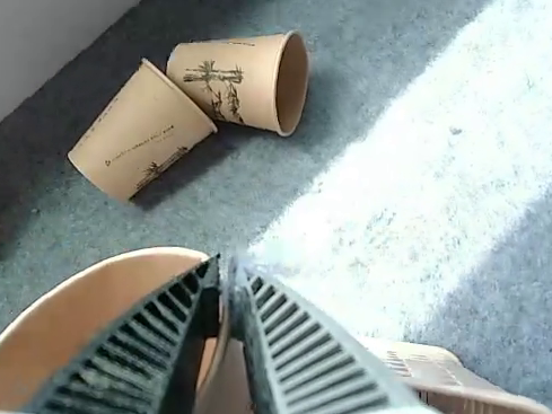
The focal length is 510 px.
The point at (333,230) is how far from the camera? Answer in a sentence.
The point at (333,230) has a depth from the camera of 39.8 cm.
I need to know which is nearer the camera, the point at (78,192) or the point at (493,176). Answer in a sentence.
Measured from the camera, the closer of the point at (78,192) and the point at (493,176) is the point at (493,176).
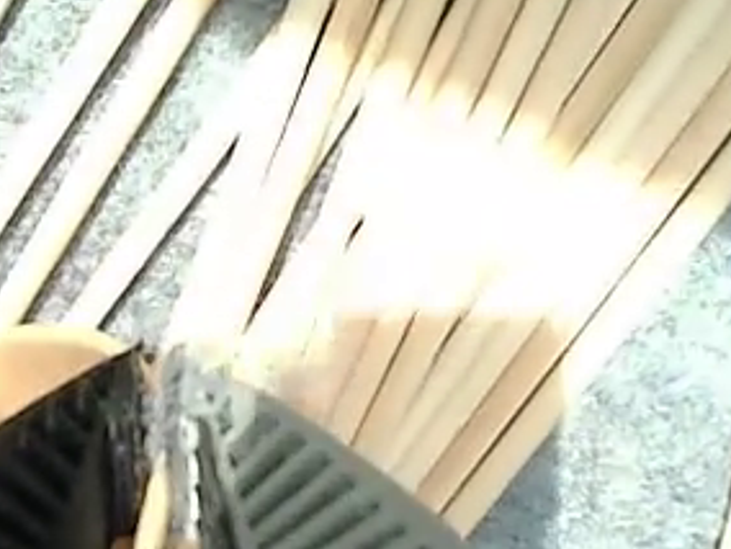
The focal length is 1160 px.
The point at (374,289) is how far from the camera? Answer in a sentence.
The point at (374,289) has a depth from the camera of 20.3 cm.
